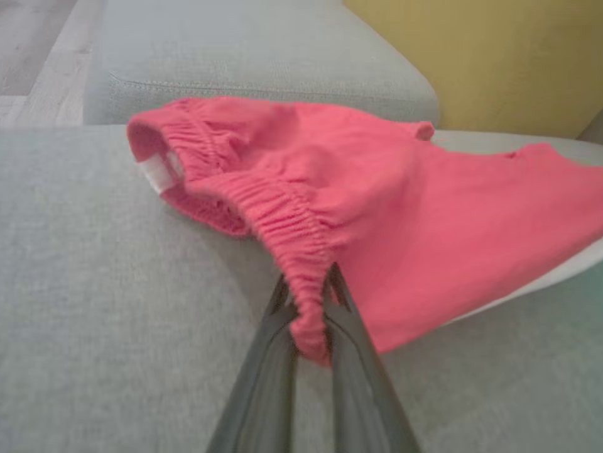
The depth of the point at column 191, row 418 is 11.1 cm.
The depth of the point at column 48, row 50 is 105.8 cm.
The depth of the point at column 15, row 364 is 11.3 cm.
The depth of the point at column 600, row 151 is 45.5 cm.
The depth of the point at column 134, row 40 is 40.8 cm.
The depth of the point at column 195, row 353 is 12.7 cm.
